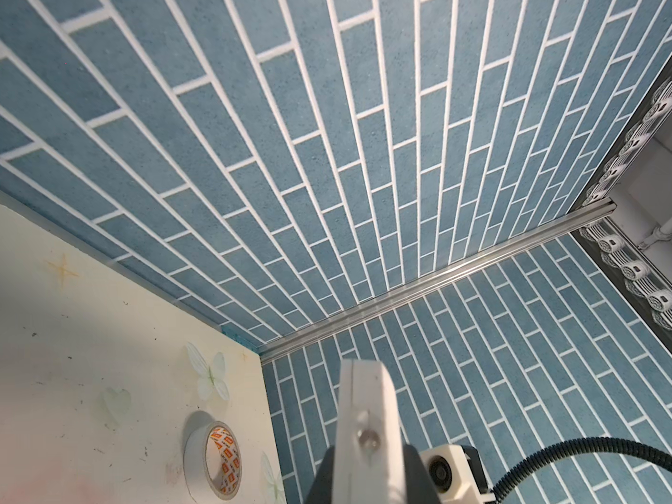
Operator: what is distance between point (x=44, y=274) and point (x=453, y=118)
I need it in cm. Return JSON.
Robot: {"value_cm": 48.5}
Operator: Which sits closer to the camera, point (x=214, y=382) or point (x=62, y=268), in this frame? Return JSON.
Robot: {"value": "point (x=62, y=268)"}
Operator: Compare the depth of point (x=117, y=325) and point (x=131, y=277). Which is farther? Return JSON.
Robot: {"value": "point (x=131, y=277)"}
